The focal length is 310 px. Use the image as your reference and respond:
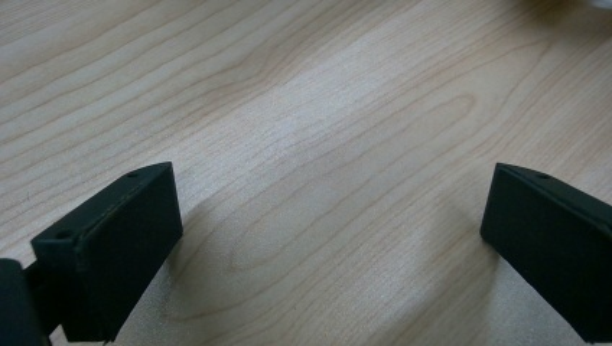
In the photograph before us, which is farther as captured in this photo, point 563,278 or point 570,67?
point 570,67

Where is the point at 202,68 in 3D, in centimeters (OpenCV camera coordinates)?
(-4.9, -5.0, 15.0)

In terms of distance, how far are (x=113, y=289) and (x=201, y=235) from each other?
54 millimetres

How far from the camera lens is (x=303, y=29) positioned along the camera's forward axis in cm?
15.6

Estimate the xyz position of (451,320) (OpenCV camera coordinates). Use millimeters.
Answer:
(54, 55, 116)

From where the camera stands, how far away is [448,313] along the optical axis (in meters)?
0.116

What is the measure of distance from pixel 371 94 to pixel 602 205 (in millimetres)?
99

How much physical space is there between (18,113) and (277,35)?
12.4cm

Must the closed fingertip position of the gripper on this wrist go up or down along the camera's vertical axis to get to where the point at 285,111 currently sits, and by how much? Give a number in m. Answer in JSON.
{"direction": "up", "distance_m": 0.030}

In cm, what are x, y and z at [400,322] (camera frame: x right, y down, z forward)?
(3.5, 5.5, 11.5)

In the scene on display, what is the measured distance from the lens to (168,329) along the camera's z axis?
0.113 m

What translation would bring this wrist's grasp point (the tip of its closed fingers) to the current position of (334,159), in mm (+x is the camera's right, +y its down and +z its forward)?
(2, -8, 25)

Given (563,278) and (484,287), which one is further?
(484,287)

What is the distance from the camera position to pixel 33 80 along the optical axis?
0.146m

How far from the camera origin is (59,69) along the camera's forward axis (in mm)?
148

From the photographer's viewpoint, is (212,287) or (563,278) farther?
(212,287)

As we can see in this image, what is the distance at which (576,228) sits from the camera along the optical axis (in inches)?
2.51

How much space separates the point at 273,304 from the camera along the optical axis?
0.117 meters

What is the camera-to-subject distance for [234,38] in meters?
0.153

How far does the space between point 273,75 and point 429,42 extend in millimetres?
81

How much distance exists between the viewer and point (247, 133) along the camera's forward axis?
0.458ft

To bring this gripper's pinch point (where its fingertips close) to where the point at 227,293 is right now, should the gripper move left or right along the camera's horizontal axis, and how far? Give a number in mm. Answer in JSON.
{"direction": "left", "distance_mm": 40}

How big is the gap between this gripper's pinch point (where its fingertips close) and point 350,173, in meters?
0.024

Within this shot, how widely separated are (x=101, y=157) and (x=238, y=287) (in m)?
0.082

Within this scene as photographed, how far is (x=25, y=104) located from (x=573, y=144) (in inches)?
9.83
